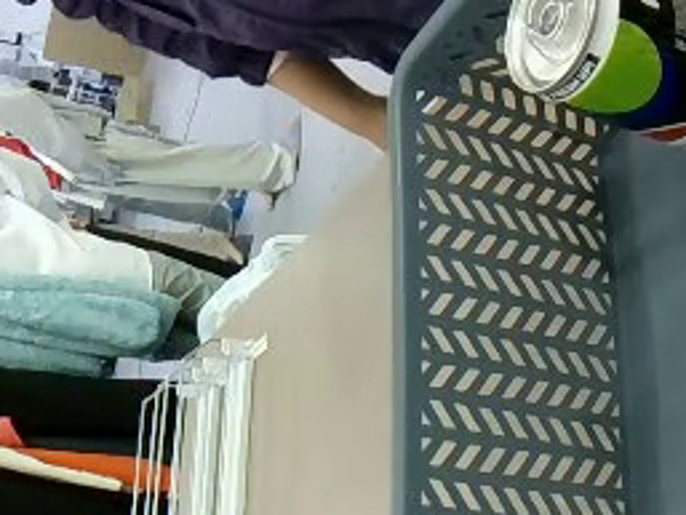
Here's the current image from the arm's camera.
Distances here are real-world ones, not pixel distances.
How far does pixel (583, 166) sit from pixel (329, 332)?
Roughly 16.8 in.
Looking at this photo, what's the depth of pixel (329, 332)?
Roughly 35.3 in.
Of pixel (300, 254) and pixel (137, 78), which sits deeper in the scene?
Pixel (137, 78).
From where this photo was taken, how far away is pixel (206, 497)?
Roughly 44.4 in.
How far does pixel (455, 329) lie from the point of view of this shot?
Roughly 16.9 in.
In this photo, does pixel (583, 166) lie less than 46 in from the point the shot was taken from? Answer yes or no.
Yes.
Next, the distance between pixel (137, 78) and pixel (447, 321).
Roughly 213.9 in.
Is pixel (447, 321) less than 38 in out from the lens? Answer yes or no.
Yes.
